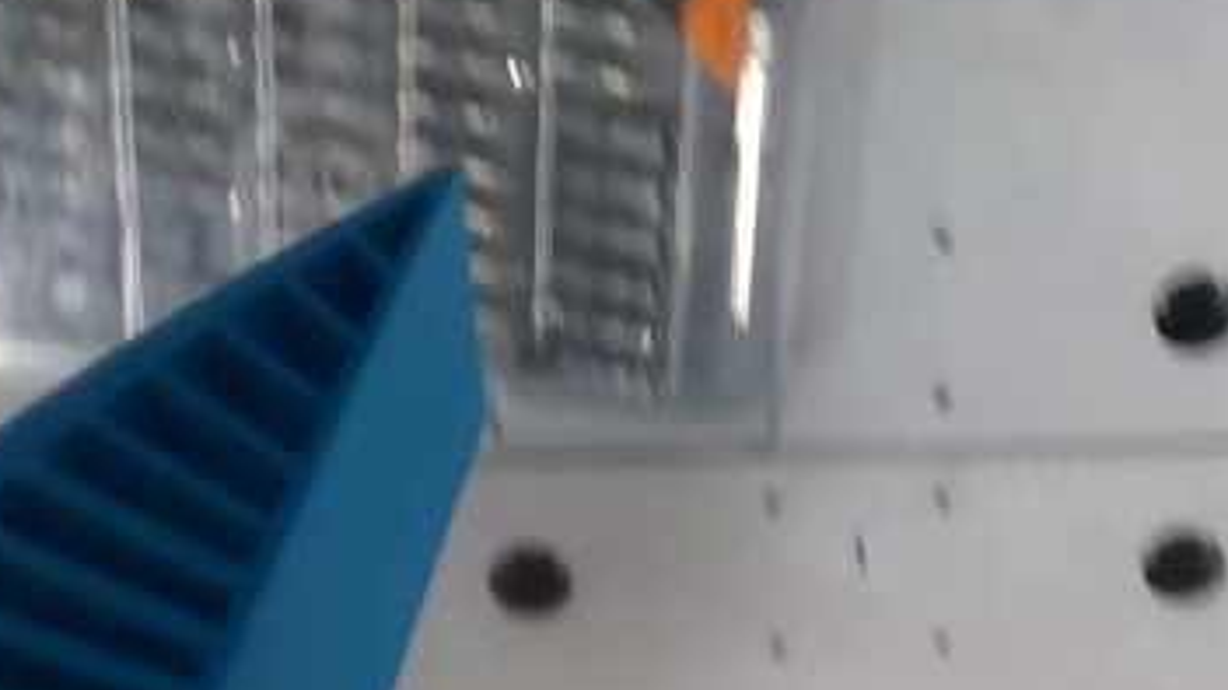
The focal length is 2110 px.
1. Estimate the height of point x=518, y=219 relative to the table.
Roughly 1.9 cm
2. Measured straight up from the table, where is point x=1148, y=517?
Roughly 0.0 cm
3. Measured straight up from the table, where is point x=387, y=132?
Roughly 1.9 cm
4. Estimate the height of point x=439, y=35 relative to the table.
Roughly 1.9 cm
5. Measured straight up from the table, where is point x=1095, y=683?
Roughly 0.0 cm
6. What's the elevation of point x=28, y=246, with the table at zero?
Roughly 1.9 cm
